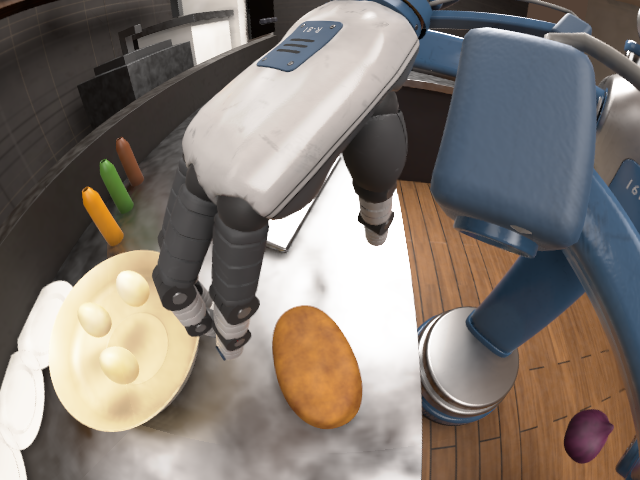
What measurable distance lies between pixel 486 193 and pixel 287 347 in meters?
0.413

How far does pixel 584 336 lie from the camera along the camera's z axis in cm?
123.4

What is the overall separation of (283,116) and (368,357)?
16.95 inches

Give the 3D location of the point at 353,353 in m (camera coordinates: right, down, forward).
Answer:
(0.053, 0.178, 0.399)

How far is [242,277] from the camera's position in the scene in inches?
4.83

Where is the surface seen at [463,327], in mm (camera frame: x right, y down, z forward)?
(674, 411, 1108)

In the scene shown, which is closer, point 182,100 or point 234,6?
point 182,100

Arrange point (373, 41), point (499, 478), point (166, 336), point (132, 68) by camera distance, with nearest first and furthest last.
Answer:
point (373, 41), point (166, 336), point (499, 478), point (132, 68)

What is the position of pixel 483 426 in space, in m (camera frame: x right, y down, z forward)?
(0.855, 0.975, 1.000)

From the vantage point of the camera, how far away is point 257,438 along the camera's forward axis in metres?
0.336

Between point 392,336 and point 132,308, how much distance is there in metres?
0.530

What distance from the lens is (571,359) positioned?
1.147 m

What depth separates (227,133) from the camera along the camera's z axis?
104mm

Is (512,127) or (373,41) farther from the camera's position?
(373,41)

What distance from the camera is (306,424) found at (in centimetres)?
35.5

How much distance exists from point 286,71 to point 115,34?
100.01 inches

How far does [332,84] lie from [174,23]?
2318 millimetres

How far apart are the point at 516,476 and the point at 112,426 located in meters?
1.729

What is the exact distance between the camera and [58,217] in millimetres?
527

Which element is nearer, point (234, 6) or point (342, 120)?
point (342, 120)

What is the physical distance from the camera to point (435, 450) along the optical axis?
95.6cm

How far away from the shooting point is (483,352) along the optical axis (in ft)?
3.323

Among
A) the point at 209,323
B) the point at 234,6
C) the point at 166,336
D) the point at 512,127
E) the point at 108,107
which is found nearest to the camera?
the point at 512,127
